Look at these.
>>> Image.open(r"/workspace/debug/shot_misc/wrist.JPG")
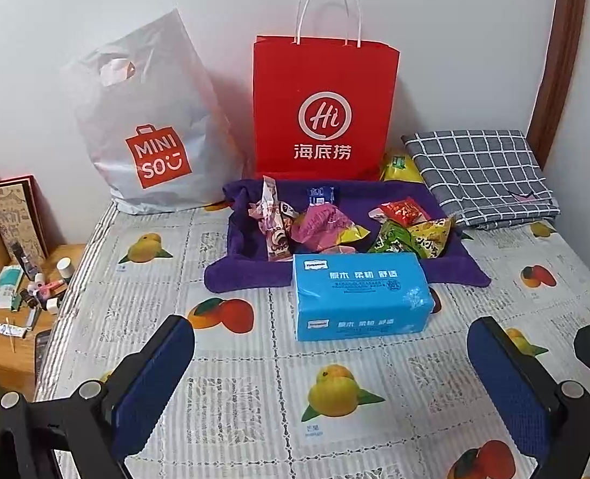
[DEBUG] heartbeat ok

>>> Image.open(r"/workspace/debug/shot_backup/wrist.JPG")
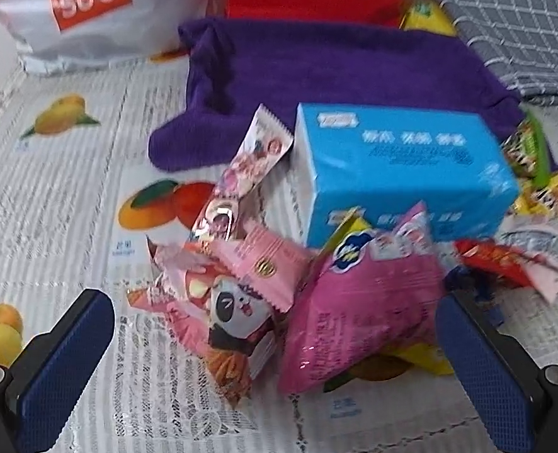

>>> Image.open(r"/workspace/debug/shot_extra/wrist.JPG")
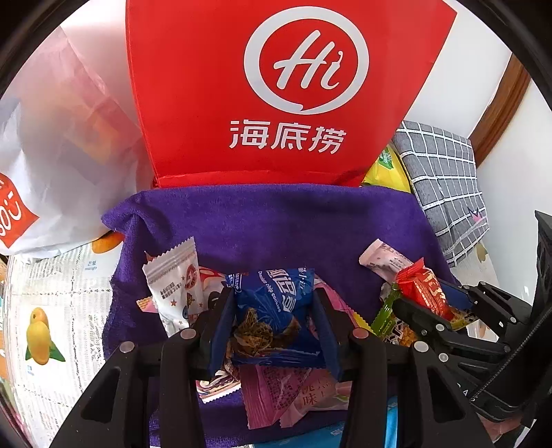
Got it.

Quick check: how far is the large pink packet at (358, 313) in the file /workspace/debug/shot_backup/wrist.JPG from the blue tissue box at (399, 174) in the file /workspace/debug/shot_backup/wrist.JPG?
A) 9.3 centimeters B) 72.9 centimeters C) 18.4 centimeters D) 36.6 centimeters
A
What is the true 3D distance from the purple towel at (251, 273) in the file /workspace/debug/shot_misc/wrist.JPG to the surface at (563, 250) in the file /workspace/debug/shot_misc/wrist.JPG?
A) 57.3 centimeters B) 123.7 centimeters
A
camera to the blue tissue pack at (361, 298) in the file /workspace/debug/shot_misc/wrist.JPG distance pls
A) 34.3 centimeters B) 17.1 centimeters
A
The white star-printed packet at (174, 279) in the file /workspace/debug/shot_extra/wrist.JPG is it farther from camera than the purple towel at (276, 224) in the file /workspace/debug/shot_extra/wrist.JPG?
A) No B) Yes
A
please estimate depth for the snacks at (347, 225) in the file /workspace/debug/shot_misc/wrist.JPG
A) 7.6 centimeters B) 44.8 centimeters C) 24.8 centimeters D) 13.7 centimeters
B
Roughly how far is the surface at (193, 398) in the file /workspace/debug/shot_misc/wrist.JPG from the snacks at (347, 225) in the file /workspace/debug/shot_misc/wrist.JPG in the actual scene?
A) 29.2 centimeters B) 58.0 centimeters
A
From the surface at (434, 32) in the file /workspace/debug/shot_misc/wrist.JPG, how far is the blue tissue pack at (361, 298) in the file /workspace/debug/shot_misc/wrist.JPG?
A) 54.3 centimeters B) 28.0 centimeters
A
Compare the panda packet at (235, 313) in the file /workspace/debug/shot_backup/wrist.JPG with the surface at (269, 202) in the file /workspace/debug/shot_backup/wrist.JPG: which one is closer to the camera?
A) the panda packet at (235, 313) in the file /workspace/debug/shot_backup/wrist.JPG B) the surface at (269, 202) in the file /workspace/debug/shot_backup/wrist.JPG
A
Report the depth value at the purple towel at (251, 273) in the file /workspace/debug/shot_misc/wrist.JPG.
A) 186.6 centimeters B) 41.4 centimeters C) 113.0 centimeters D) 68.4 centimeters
B
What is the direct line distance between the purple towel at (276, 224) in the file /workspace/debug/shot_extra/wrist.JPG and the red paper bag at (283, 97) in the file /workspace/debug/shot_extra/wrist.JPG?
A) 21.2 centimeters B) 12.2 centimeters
B
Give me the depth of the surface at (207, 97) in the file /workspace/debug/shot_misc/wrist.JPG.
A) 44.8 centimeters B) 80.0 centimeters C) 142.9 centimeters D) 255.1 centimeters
A
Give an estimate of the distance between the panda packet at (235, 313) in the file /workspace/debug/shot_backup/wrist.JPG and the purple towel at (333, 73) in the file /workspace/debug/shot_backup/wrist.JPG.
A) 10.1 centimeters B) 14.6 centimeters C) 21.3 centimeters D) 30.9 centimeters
D
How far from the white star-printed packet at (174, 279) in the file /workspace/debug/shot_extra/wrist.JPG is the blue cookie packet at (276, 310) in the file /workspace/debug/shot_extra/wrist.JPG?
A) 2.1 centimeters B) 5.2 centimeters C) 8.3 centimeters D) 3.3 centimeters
B
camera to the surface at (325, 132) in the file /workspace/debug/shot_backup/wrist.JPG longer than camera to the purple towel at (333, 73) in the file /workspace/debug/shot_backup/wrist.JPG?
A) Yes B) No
B
